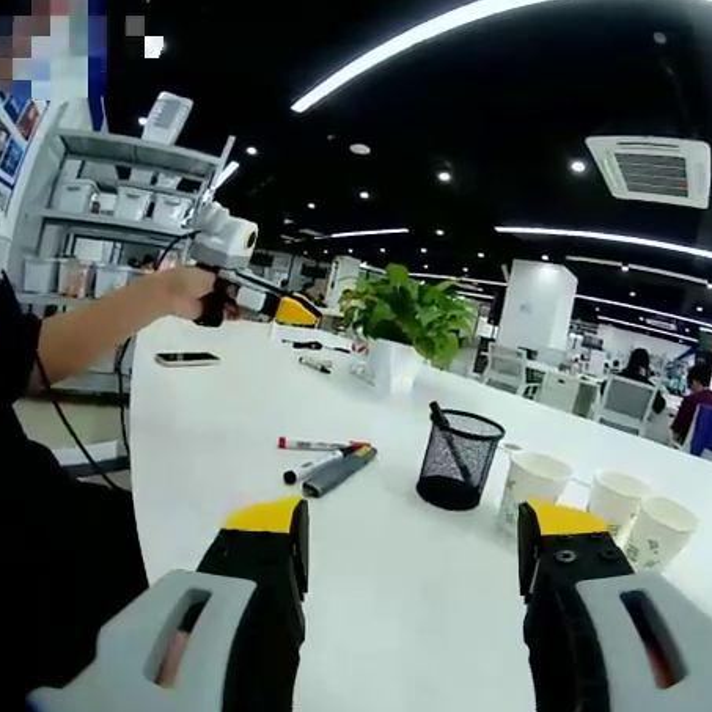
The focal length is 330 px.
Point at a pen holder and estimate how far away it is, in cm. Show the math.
Position in the image: (461, 459)
Edges: (425, 451), (489, 470)
Apparent size = sqrt((489 - 425)^2 + (470 - 451)^2) = 67 px
Physical size ≈ 7.5 cm
Distance = focal length * physical size / apparent size = 330 * 7.5 / 67 = 36.9 cm
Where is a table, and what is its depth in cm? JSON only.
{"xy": [378, 632], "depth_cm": 16.2}
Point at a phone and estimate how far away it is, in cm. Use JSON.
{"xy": [189, 357], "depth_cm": 68.2}
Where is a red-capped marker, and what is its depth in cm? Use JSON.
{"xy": [318, 444], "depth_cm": 44.6}
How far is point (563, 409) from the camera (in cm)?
294.1
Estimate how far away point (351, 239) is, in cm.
540.1
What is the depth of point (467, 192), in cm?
383.1
